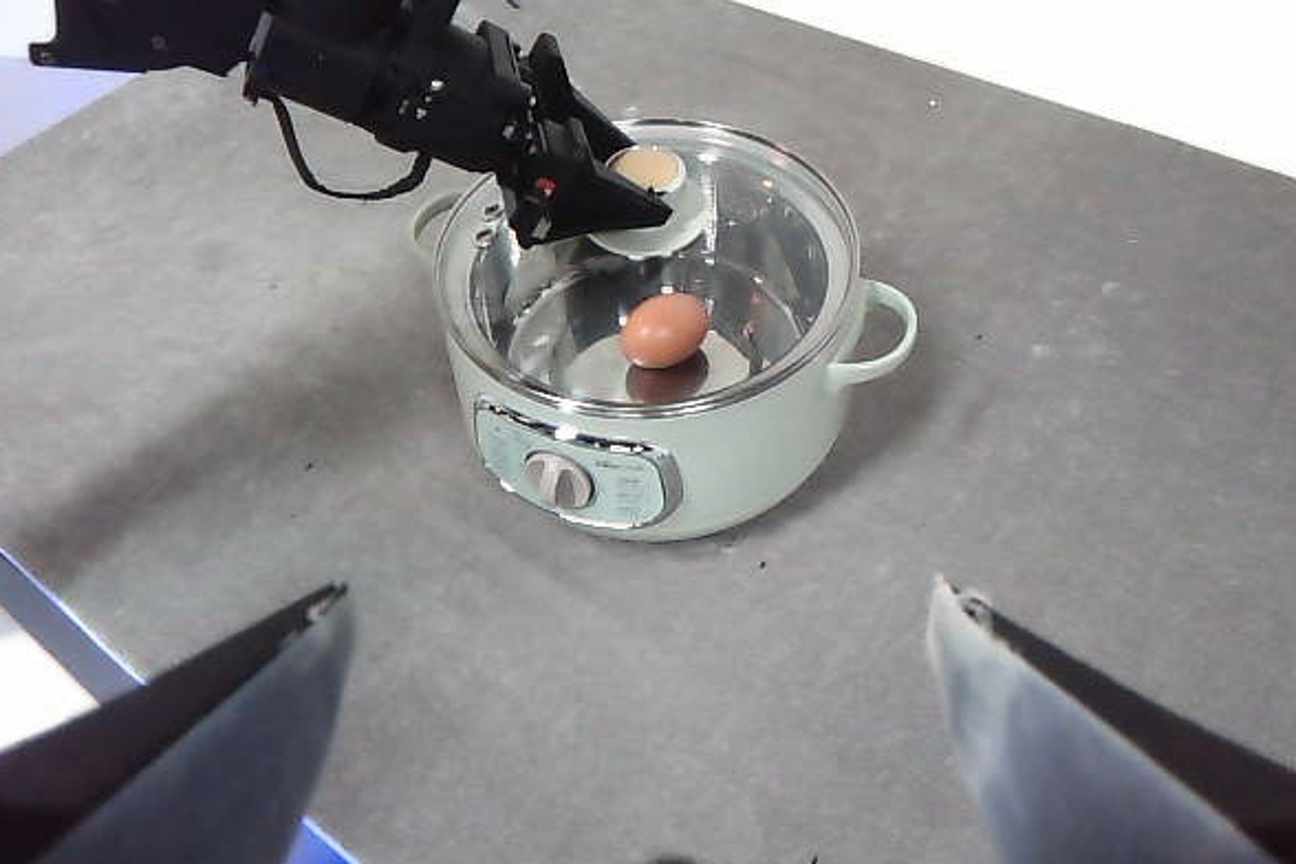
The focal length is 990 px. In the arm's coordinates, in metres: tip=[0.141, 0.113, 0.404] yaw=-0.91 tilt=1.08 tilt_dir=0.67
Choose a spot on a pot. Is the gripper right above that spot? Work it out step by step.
Pot: at (735, 455)
Where the gripper would land: below the image
Error right in the image ~ 0.035 m
Error up in the image ~ 0.257 m
Image right, in the arm's axes = (cos(yaw), sin(yaw)) = (cos(-0.91), sin(-0.91)) = (0.614, -0.790)
Image up, in the arm's axes = (-sin(yaw), cos(yaw)) = (0.790, 0.614)
Move = error right * image right + error up * image up = 0.035 * (0.614, -0.790) + 0.257 * (0.790, 0.614) = (0.225, 0.130) m
Goal = tip + move = (0.141, 0.113) + (0.225, 0.130) = (0.366, 0.243) m
Distance to move = sqrt(0.225**2 + 0.130**2) = 0.260 m
Lined up (within 0.02 m)? 0.260 >= 0.02, so no
